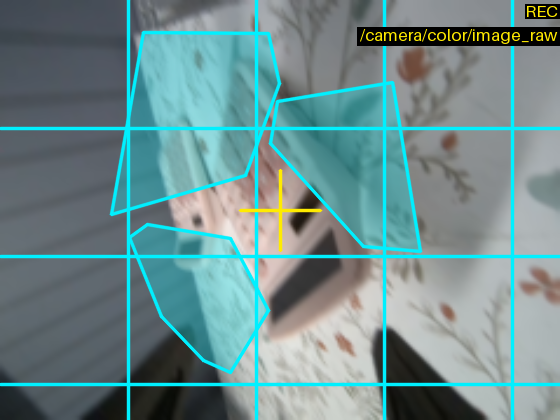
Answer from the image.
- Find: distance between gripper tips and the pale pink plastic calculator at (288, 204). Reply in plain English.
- Roughly 6.6 cm.
